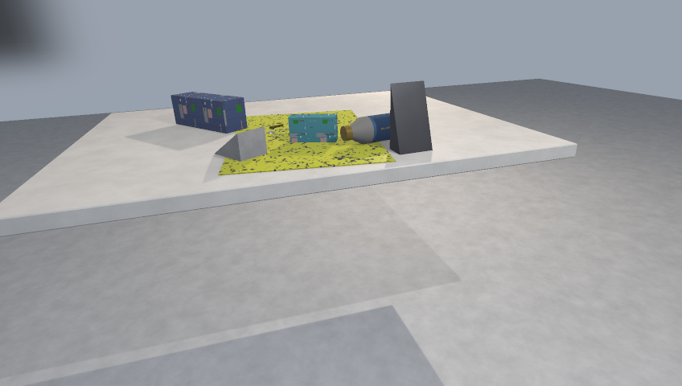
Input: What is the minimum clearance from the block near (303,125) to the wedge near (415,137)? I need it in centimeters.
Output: 11.9 centimetres
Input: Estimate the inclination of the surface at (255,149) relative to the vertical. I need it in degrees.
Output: 0 deg
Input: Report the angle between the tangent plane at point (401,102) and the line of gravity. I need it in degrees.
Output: 19 deg
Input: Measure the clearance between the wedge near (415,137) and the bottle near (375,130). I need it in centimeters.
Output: 2.9 centimetres
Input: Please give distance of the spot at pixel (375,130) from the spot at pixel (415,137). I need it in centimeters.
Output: 8.2 centimetres
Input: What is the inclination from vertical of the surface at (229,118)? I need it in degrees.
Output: 0 deg
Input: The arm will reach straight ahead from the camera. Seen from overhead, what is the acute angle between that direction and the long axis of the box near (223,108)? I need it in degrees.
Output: 52 deg
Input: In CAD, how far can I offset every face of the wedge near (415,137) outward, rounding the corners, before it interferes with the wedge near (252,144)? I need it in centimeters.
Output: 23.9 centimetres
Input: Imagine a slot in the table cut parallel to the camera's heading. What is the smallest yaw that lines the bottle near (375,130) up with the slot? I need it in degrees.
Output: 64 deg
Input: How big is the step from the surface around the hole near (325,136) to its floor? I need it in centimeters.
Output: 0.3 centimetres
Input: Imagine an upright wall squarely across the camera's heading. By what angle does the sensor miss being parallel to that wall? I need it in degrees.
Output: 22 deg
